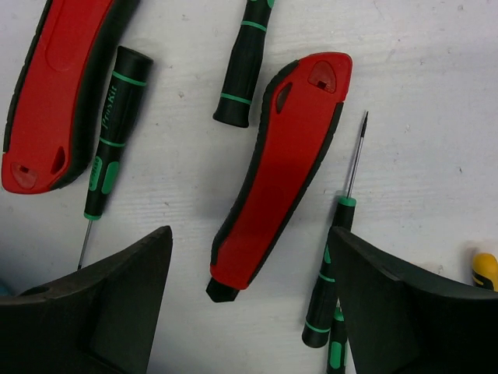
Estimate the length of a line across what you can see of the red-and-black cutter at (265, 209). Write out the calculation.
Physical size ≈ 14.8 cm
Edges: (236, 296), (320, 53)
Apparent size = √((320 - 236)² + (296 - 53)²) = 257 px
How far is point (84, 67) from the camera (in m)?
0.14
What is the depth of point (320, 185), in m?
0.18
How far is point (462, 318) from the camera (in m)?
0.05
